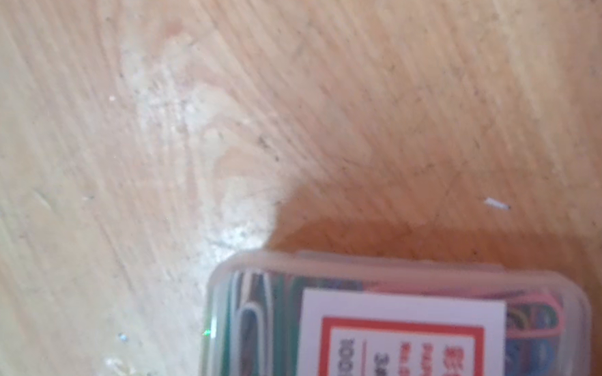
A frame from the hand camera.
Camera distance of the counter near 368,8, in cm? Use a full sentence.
The range from the camera to the counter near 368,8 is 9.4 centimeters.
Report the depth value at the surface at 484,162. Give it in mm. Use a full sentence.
From the viewpoint of this photo, the surface at 484,162 is 95 millimeters away.
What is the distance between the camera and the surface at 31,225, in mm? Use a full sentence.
In camera coordinates, the surface at 31,225 has a depth of 122 millimeters.
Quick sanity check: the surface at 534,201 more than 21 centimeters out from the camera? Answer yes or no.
no
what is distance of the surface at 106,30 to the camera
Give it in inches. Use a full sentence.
The surface at 106,30 sits 4.3 inches from the camera.
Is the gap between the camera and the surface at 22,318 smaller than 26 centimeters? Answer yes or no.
yes
